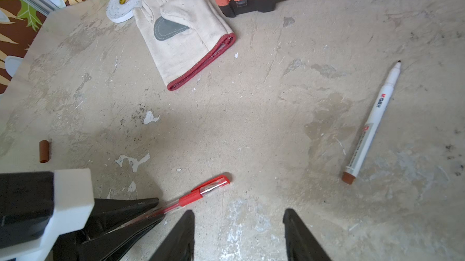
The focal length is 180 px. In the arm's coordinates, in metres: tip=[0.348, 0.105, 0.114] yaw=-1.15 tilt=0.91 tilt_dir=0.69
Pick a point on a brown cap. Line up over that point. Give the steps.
Brown cap: pixel (348, 177)
Spot straight below the gripper: (269, 211)
Gap right in the image ≈ 0.077 m
Gap up in the image ≈ 0.029 m
Image right, in the arm's axes = (cos(yaw), sin(yaw)) = (cos(-1.15), sin(-1.15)) = (0.408, -0.913)
Image up, in the arm's axes = (-sin(yaw), cos(yaw)) = (0.913, 0.408)
Move = gap right × image right + gap up × image up = 0.077 × (0.408, -0.913) + 0.029 × (0.913, 0.408) = (0.058, -0.058) m
Target = tip + move = (0.348, 0.105) + (0.058, -0.058) = (0.406, 0.047) m
Length of the move = √(0.058² + (-0.058)²) = 0.082 m
Lined up before the move (within 0.02 m)? 0.082 ≥ 0.02, so no
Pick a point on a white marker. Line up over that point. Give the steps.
White marker: pixel (371, 125)
Spot straight below the gripper: (269, 211)
Gap right in the image ≈ 0.105 m
Gap up in the image ≈ 0.073 m
Image right, in the arm's axes = (cos(yaw), sin(yaw)) = (cos(-1.15), sin(-1.15)) = (0.408, -0.913)
Image up, in the arm's axes = (-sin(yaw), cos(yaw)) = (0.913, 0.408)
Move = gap right × image right + gap up × image up = 0.105 × (0.408, -0.913) + 0.073 × (0.913, 0.408) = (0.109, -0.066) m
Target = tip + move = (0.348, 0.105) + (0.109, -0.066) = (0.457, 0.039) m
Length of the move = √(0.109² + (-0.066)²) = 0.127 m
Lined up before the move (within 0.02 m)? 0.127 ≥ 0.02, so no
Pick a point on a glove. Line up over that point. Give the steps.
Glove: pixel (188, 36)
Spot straight below the gripper: (269, 211)
Gap right in the image ≈ -0.113 m
Gap up in the image ≈ 0.241 m
Image right, in the arm's axes = (cos(yaw), sin(yaw)) = (cos(-1.15), sin(-1.15)) = (0.408, -0.913)
Image up, in the arm's axes = (-sin(yaw), cos(yaw)) = (0.913, 0.408)
Move = gap right × image right + gap up × image up = -0.113 × (0.408, -0.913) + 0.241 × (0.913, 0.408) = (0.174, 0.201) m
Target = tip + move = (0.348, 0.105) + (0.174, 0.201) = (0.522, 0.306) m
Length of the move = √(0.174² + 0.201²) = 0.266 m
Lined up before the move (within 0.02 m)? 0.266 ≥ 0.02, so no
